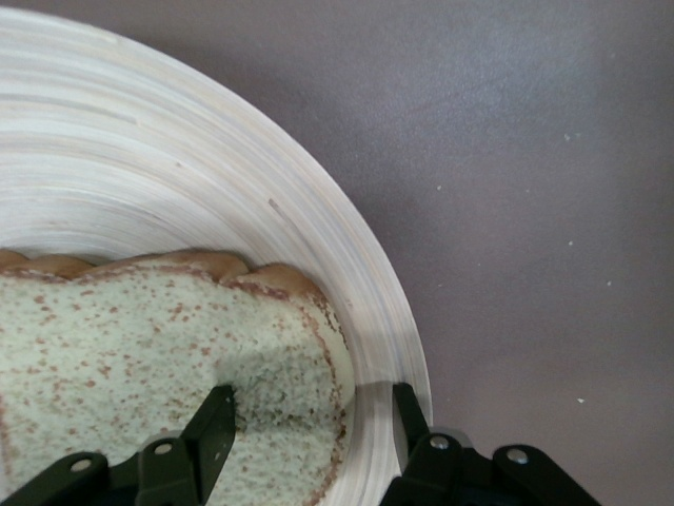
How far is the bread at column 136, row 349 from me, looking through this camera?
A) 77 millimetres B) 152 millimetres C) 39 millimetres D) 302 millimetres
B
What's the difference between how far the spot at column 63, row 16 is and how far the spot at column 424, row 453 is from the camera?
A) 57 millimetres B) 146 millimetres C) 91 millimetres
A
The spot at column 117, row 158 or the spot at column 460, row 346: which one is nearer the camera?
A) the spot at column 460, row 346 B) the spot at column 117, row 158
B
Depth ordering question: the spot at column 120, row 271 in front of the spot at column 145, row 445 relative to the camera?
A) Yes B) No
B
